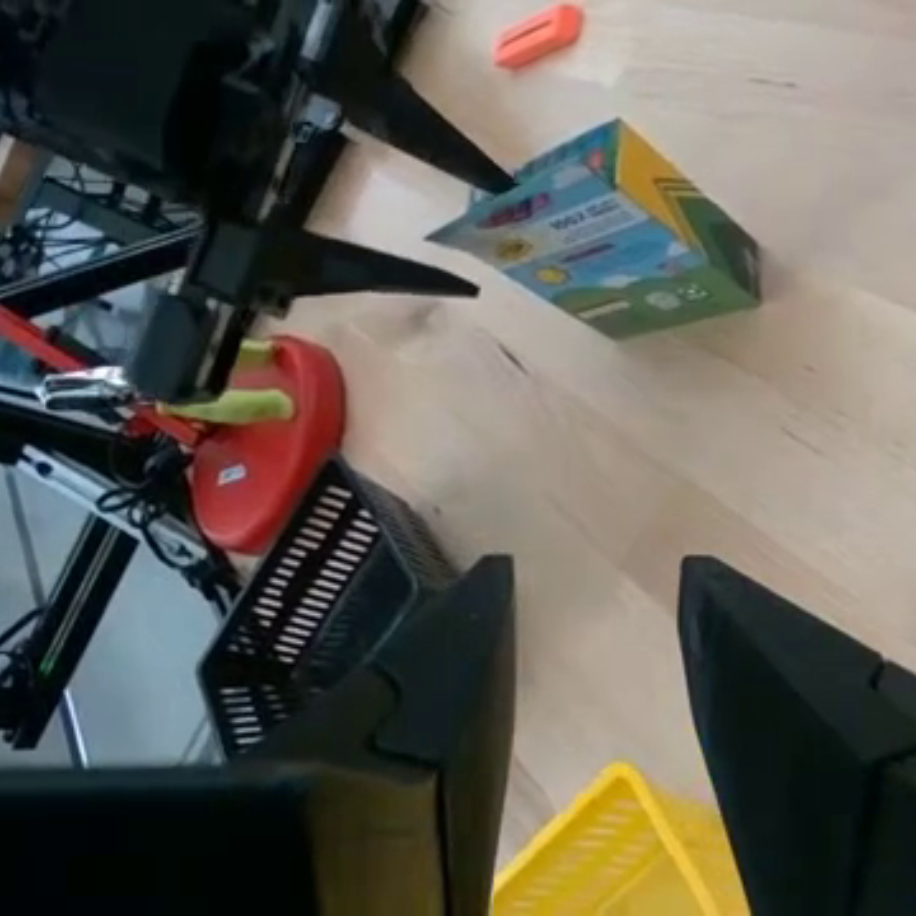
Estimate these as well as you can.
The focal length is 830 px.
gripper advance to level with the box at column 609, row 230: 7.9 in.
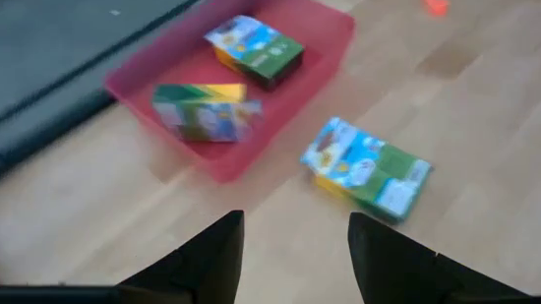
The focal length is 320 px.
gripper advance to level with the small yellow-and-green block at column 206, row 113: 9.7 in.
